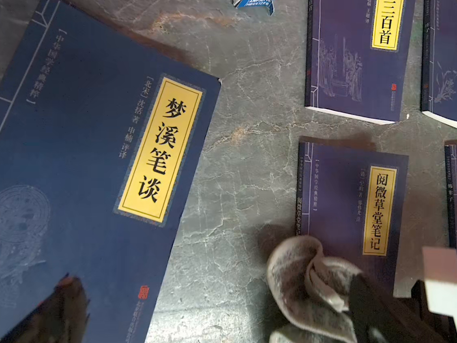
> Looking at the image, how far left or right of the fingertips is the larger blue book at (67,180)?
9.5 cm to the left
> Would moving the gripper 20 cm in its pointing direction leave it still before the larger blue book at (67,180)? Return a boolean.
False
